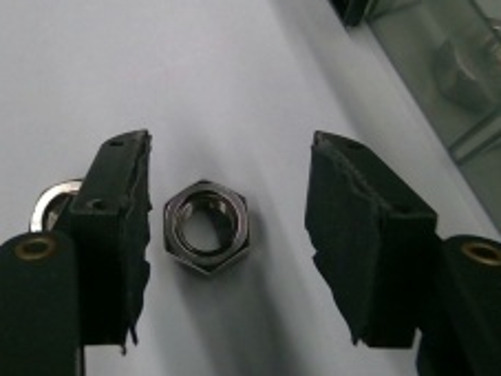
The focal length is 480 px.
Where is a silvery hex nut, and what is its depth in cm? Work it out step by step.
Position in the image: (208, 195)
Opposite edges: (206, 182), (206, 273)
Apparent size = 273 − 182 = 91 px
Physical size ≈ 2.2 cm
Depth = focal length × physical size / apparent size = 480 × 2.2 / 91 = 11.6 cm
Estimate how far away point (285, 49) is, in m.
0.143
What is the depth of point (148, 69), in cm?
14.4
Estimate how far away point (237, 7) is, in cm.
15.0
